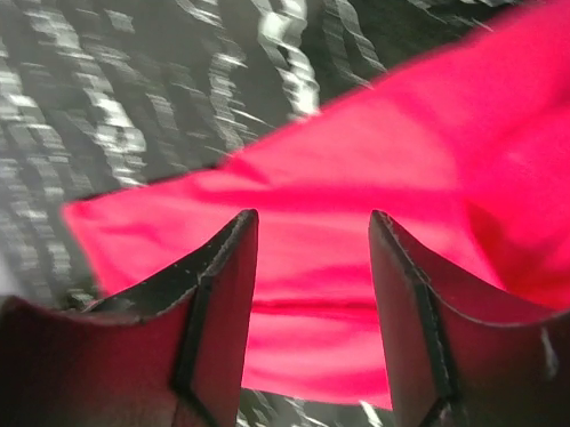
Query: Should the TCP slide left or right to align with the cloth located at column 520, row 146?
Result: right
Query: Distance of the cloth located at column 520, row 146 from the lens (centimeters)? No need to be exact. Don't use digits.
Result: nineteen centimetres
